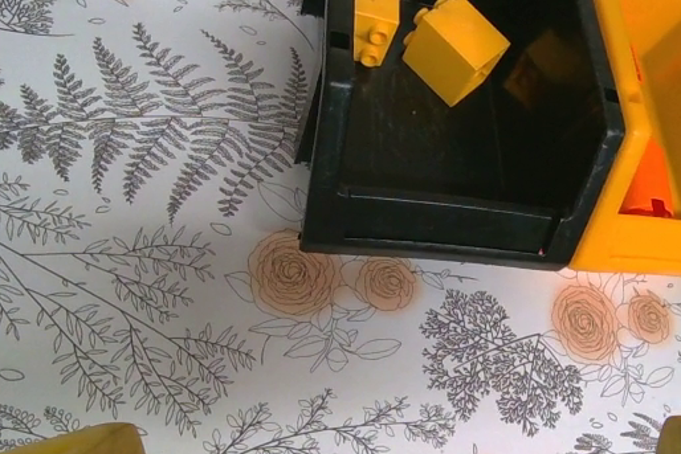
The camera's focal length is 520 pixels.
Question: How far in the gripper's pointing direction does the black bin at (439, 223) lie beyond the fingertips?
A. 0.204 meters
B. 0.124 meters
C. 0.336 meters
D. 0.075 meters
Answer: B

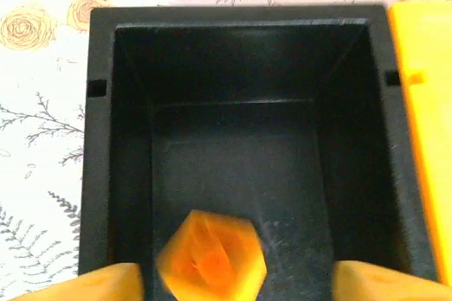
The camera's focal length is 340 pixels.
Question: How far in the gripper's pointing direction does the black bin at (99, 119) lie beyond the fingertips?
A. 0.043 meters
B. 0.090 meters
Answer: A

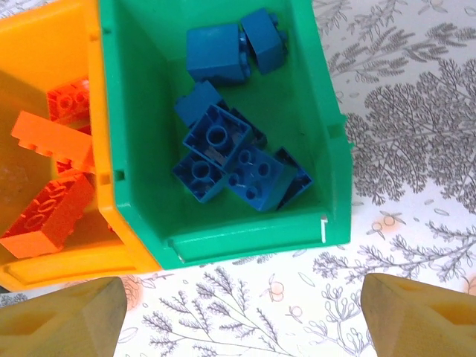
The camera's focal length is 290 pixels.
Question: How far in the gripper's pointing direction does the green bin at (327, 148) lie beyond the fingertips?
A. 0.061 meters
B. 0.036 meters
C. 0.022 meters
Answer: A

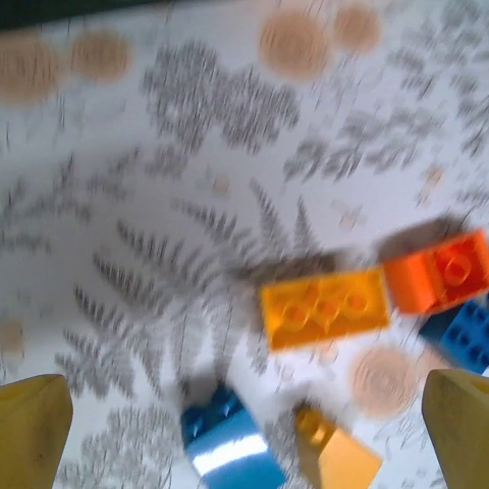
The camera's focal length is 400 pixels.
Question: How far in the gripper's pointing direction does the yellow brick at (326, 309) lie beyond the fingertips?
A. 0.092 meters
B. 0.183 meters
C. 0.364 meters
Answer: A

